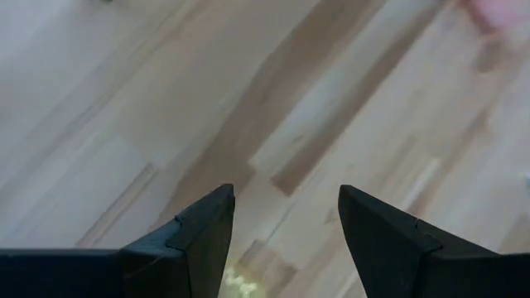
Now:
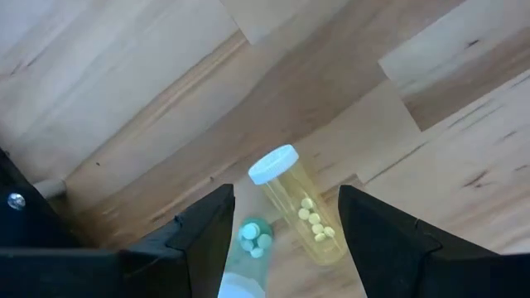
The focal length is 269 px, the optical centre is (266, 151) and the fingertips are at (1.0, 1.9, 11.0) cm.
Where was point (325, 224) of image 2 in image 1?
[249, 282]
